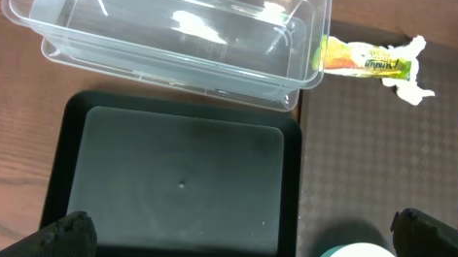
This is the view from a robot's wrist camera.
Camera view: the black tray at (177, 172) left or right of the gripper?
left
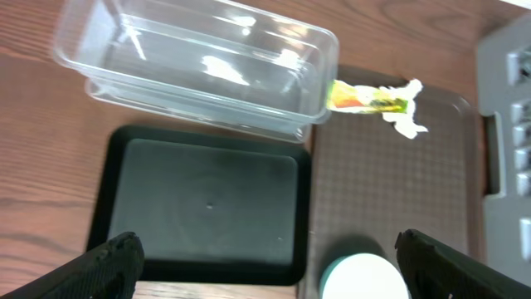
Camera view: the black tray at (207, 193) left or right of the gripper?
left
